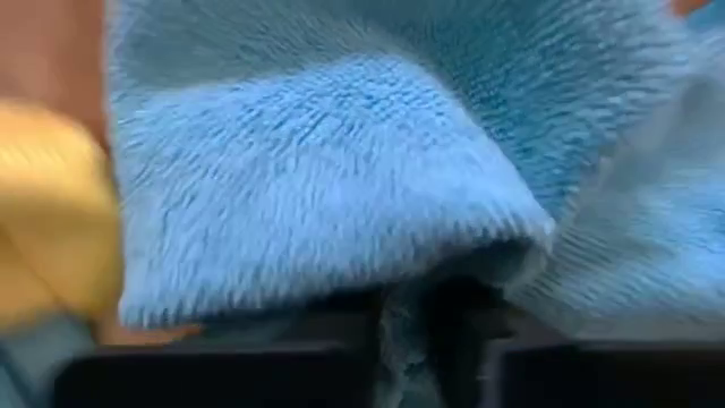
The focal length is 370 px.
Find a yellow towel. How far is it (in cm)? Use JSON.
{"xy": [59, 207], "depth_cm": 8.8}
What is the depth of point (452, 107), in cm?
7.7
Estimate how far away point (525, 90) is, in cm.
8.4
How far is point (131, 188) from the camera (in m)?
0.08
